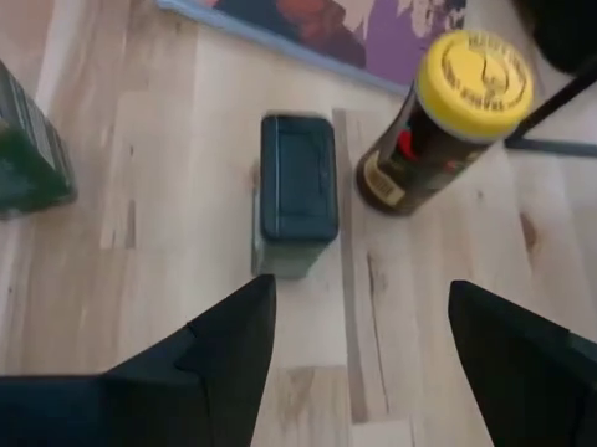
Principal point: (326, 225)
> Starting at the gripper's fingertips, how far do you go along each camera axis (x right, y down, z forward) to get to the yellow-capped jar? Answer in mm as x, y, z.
(39, -64, 49)
